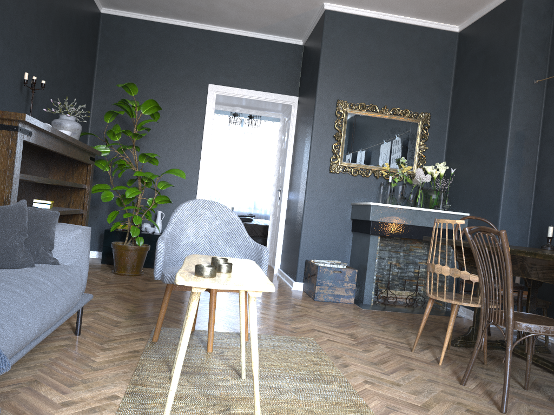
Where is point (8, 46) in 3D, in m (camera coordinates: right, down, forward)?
(-1.90, -1.20, 3.39)

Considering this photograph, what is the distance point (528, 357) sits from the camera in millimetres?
2452

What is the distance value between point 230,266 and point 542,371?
2259mm

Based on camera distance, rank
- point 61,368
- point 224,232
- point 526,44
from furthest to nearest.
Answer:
point 526,44 → point 224,232 → point 61,368

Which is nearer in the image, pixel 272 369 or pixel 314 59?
pixel 272 369

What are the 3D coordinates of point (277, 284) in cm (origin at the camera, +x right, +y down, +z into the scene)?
(0, 76, 523)

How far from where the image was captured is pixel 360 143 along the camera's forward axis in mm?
5071

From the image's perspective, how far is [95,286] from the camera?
158 inches

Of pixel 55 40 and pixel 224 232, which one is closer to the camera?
pixel 224 232

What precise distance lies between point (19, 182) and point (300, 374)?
2.75m

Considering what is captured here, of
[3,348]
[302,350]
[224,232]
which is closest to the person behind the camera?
[3,348]

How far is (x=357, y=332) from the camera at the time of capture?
339 cm

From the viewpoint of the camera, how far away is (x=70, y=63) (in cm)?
481

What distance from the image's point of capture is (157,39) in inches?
231

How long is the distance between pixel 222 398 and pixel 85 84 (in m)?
4.60

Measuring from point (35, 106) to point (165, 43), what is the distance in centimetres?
231

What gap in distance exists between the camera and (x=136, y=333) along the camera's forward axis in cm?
275

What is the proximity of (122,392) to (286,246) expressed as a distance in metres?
3.97

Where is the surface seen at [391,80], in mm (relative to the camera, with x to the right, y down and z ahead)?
(1223, -1444, 5127)

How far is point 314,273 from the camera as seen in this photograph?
15.0 ft

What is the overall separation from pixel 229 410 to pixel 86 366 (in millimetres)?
742

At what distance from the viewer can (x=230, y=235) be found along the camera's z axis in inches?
115

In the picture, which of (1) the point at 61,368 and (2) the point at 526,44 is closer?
(1) the point at 61,368
